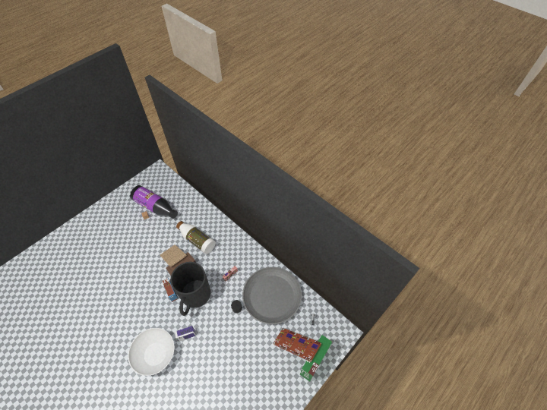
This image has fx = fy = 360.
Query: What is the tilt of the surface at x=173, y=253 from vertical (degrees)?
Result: 57
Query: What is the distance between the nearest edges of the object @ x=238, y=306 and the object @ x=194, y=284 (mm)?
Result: 76
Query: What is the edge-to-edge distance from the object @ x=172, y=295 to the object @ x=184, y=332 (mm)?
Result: 101
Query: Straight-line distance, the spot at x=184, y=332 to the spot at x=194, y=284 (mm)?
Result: 161
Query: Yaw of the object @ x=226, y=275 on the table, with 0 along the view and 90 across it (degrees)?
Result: 46
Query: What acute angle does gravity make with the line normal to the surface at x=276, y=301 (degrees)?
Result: 0
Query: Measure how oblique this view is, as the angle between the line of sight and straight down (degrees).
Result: 34
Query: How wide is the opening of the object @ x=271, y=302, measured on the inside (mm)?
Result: 173
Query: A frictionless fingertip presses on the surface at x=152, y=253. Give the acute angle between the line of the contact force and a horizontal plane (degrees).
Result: 90
